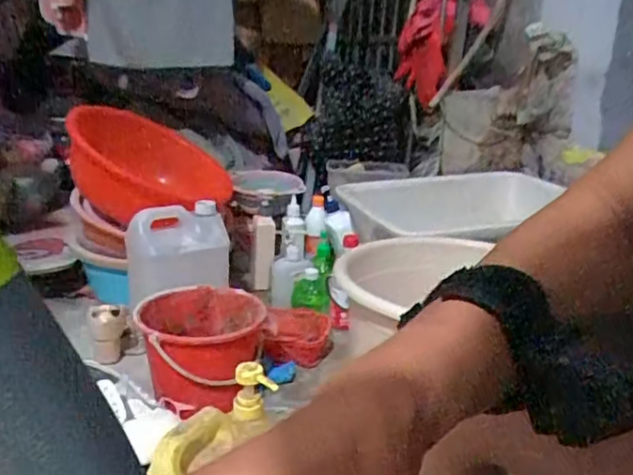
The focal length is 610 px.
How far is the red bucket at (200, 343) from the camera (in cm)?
98.5
